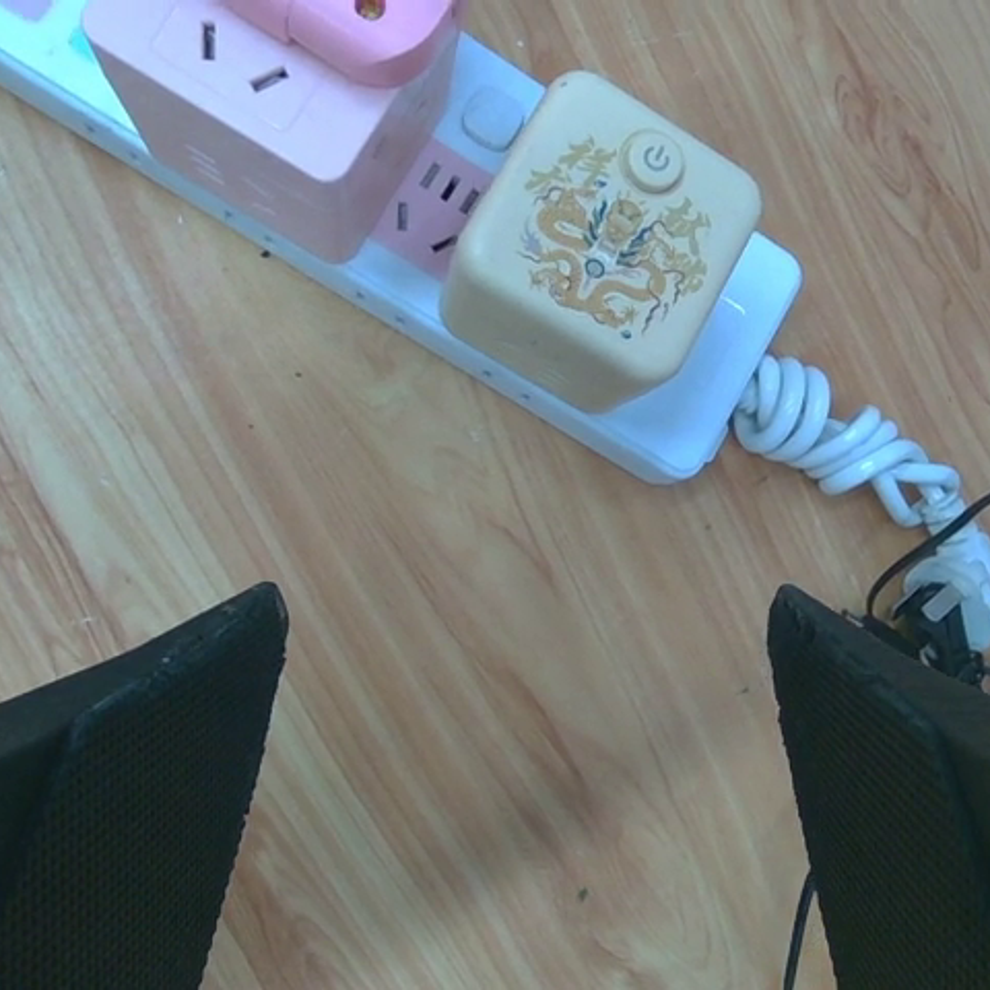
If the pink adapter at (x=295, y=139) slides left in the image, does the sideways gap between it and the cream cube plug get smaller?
No
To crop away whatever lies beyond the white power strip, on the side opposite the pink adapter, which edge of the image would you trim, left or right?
Right
